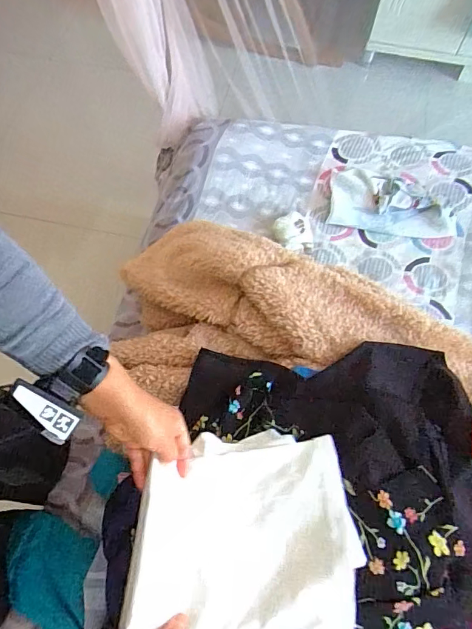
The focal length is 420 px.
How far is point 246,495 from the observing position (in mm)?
502

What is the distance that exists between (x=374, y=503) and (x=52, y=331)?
0.42 meters

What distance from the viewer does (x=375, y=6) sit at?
1.51 metres

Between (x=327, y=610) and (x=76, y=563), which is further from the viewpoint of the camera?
(x=76, y=563)

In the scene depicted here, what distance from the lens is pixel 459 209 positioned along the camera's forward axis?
87.6 cm

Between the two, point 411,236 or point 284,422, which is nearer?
point 284,422

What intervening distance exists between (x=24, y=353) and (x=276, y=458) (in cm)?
31.1

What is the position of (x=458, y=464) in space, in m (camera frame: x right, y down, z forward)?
(0.292, 0.197, 0.553)

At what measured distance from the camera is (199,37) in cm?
86.0

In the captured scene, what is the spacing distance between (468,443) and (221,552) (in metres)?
0.36

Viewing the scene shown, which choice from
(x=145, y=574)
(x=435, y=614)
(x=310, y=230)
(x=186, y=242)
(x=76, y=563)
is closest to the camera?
(x=145, y=574)

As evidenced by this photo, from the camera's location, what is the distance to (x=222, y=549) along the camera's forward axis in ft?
1.57

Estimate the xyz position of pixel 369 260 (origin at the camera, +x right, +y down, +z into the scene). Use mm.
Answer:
(272, -111, 866)

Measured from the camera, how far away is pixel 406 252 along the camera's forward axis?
2.842 feet

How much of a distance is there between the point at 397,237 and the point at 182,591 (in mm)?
734

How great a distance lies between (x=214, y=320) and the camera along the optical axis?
682mm

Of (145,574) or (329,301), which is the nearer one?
(145,574)

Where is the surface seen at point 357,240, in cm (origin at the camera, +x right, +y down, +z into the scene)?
(25.1, -15.2, 87.4)

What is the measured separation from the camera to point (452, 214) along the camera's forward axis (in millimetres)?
870

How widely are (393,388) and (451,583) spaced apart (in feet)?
0.78

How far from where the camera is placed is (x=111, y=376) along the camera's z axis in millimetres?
422

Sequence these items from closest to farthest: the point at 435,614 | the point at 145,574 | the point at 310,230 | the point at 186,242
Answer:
the point at 145,574, the point at 435,614, the point at 186,242, the point at 310,230

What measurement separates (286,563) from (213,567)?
8.1 centimetres
